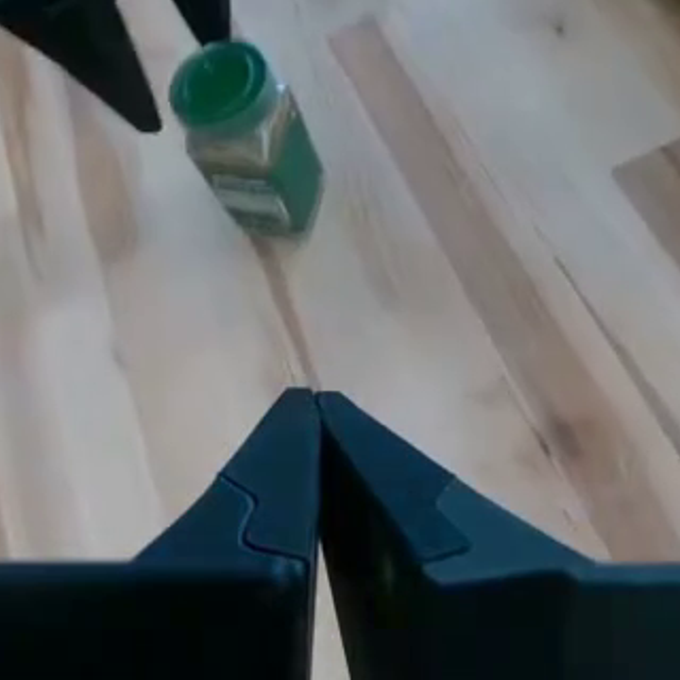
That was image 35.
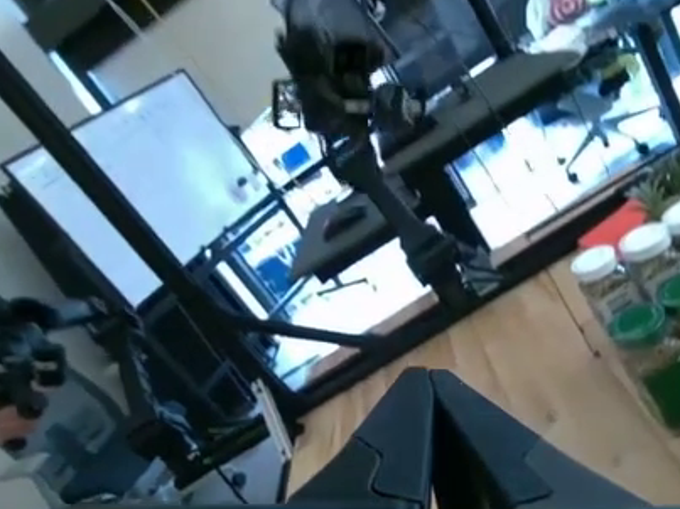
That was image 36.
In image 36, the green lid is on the right.
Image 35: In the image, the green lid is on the left.
